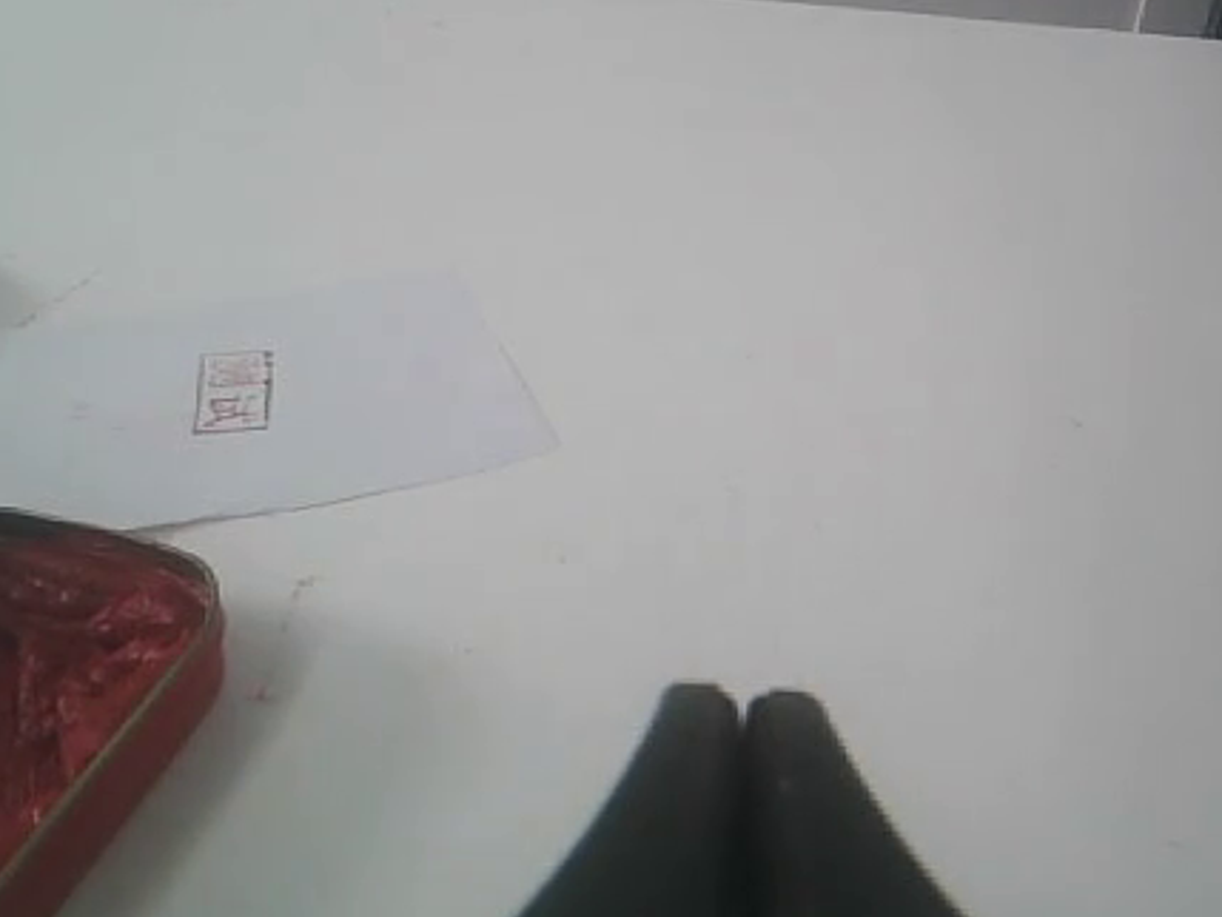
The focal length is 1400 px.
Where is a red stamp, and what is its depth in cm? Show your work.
Location: (237, 380)
Edge pixels: (197, 393), (272, 393)
Size in pixels = 272 - 197 = 75 px
Actual size ≈ 2.1 cm
Distance = focal length * actual size / size in pixels = 1400 * 2.1 / 75 = 39.2 cm
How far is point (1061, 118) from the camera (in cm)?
59.9
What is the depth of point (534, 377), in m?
0.43
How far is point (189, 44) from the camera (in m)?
0.60
